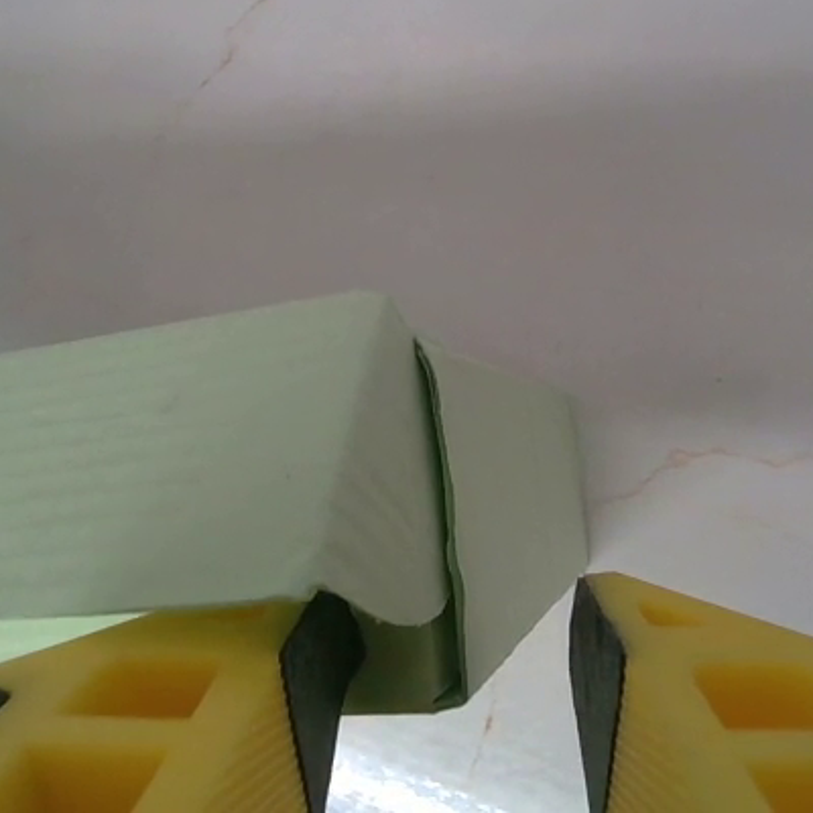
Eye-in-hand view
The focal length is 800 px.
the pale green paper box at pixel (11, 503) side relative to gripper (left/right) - left
